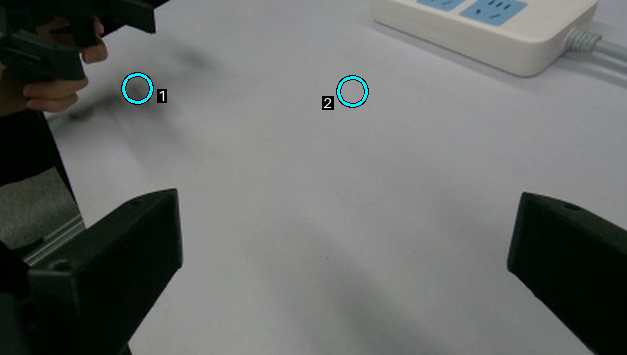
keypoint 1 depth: 37 centimeters
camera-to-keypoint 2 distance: 28 centimeters
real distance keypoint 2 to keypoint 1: 25 centimeters
